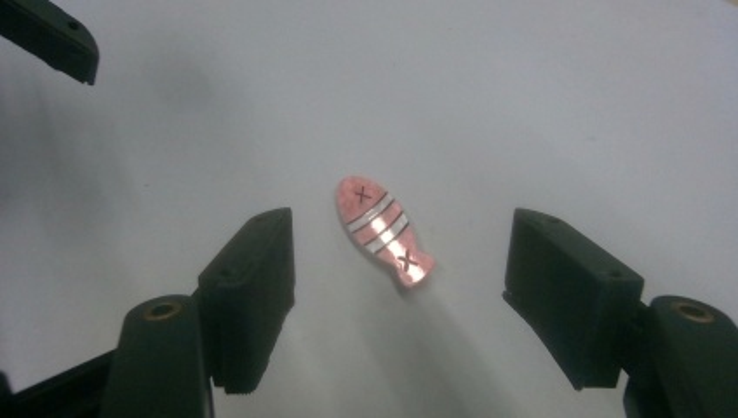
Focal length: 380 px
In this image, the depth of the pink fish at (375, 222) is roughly 16 cm.
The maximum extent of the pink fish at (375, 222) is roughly 6 cm.
